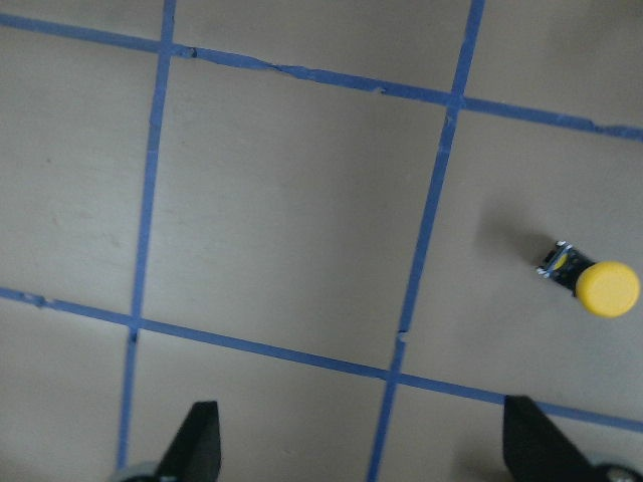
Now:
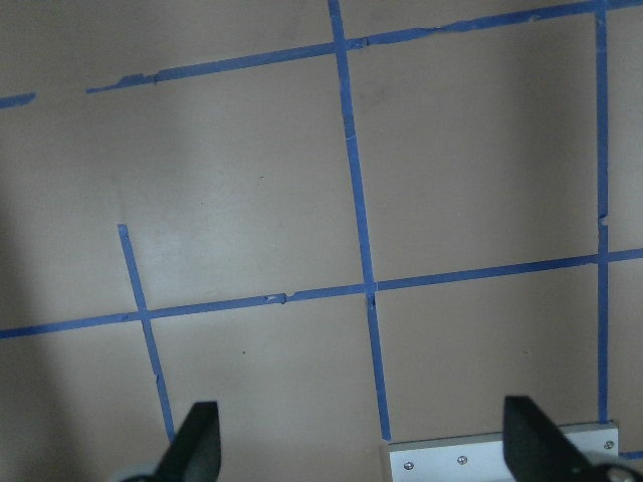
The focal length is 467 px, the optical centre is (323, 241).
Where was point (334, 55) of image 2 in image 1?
[156, 56]
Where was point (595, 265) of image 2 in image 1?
[382, 382]
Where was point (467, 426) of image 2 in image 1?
out of view
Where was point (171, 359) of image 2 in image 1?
out of view
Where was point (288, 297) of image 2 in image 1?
[46, 302]
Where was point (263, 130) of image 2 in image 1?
[62, 111]
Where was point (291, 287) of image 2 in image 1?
[51, 293]
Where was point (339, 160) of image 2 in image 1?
[134, 172]
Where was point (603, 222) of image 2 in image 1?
[401, 338]
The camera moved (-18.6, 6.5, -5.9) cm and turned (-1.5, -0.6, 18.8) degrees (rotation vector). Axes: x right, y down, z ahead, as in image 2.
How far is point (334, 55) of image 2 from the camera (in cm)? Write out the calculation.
Match in image 1: (156, 56)
Lens distortion: small
Without the rotation = (156, 56) rotated by (1.5, 0.6, -18.8) degrees = (107, 106)
Parallax in x = 107 - 334 = -227 px
Pixels from centre = 107 - 323 = -216 px
Depth = (focal length * move right - pixels from centre * move ahead) / parallax = (467 * (-18.6) - (-216) * (-5.9)) / (-227) = (-8686.2 - 1274.4) / (-227) = -9960.6 / (-227) = 43.9 cm
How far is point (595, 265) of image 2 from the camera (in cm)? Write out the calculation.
Match in image 1: (382, 382)
Lens distortion: small
Without the rotation = (382, 382) rotated by (1.5, 0.6, -18.8) degrees = (427, 342)
Parallax in x = 427 - 595 = -168 px
Pixels from centre = 427 - 323 = 104 px
Depth = (focal length * move right - pixels from centre * move ahead) / parallax = (467 * (-18.6) - 104 * (-5.9)) / (-168) = (-8686.2 - (-613.6)) / (-168) = -8072.6 / (-168) = 48.1 cm
